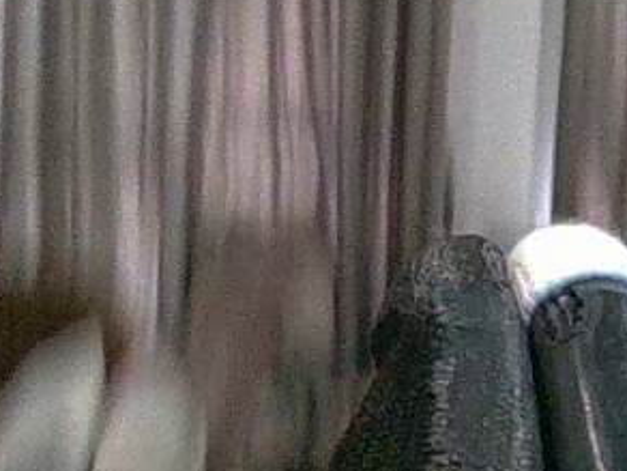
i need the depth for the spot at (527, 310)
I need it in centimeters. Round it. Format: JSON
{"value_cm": 8}
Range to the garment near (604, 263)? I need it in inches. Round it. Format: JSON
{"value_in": 3}
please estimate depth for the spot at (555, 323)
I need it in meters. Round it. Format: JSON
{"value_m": 0.08}
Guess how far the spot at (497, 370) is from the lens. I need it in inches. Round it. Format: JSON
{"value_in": 3}
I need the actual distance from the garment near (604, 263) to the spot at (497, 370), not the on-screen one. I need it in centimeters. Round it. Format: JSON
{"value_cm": 2}
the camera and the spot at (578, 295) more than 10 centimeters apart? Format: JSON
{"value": false}
